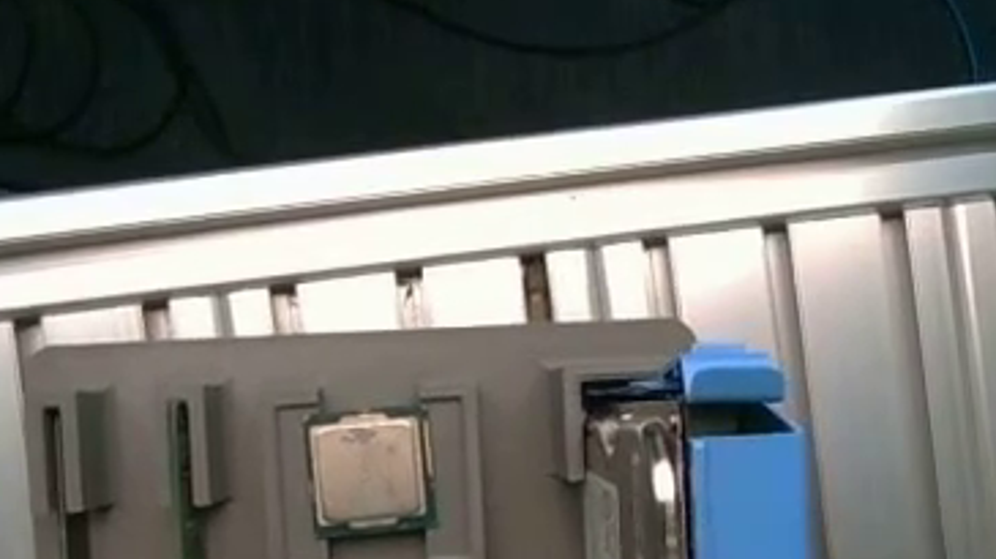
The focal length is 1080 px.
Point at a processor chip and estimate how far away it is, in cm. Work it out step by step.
Pixel: (369, 456)
Opposite edges: (366, 413), (375, 533)
Apparent size = sqrt((375 - 366)^2 + (533 - 413)^2) = 120 px
Physical size: about 3.6 cm
Depth = focal length * physical size / apparent size = 1080 * 3.6 / 120 = 32.4 cm
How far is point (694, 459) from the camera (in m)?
0.188
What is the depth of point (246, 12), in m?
1.175
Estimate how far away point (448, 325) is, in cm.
34.3
